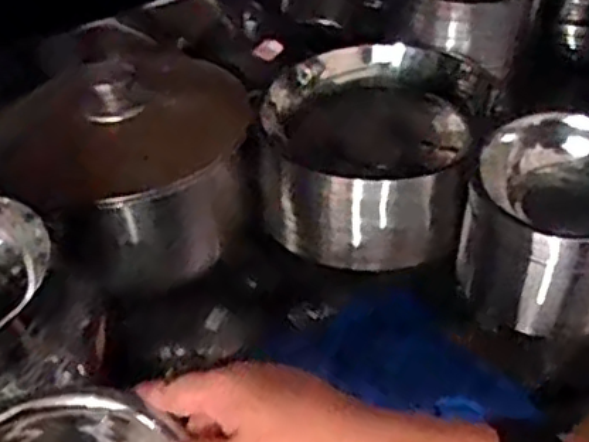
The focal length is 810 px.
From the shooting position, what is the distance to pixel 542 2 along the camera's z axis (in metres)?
0.802

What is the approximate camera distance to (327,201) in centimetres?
63.3

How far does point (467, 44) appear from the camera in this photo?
0.742 metres

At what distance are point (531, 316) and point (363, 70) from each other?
0.281 meters

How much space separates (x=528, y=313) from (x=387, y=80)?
26.8 cm

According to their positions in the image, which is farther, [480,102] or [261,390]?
[480,102]

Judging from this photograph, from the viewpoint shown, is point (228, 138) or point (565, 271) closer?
point (565, 271)

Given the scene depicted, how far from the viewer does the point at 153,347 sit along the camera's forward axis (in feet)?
3.582

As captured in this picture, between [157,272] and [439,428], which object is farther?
[157,272]

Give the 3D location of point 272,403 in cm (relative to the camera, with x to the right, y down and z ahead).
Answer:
(-1.0, 8.8, 40.5)

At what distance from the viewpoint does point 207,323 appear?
3.612ft

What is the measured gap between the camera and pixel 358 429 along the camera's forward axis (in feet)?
1.285

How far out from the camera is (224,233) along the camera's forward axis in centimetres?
72.2

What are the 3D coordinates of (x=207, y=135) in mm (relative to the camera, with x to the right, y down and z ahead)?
(-72, -71, 679)

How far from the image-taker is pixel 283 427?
0.392 metres

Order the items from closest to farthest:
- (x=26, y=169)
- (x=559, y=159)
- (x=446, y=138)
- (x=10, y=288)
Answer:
(x=10, y=288)
(x=559, y=159)
(x=26, y=169)
(x=446, y=138)

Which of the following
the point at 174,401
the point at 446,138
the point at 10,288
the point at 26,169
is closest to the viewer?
the point at 174,401

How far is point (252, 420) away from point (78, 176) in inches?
13.49

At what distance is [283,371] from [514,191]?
0.223m

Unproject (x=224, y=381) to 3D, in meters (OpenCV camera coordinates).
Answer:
(-0.035, 0.081, 0.423)

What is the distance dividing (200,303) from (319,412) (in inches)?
28.21

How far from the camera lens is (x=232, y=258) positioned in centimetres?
113.7

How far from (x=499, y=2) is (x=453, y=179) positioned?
19.0 cm
